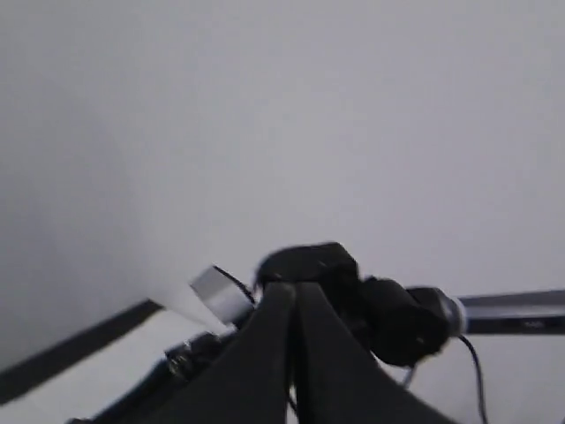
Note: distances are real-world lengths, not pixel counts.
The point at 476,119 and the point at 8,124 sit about 869 millimetres from each other.
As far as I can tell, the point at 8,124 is 888 millimetres from the camera.
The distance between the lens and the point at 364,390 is 69 millimetres.
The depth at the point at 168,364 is 331 millimetres.
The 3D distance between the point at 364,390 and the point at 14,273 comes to 1055 millimetres.
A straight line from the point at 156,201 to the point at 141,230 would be 75 millimetres long.
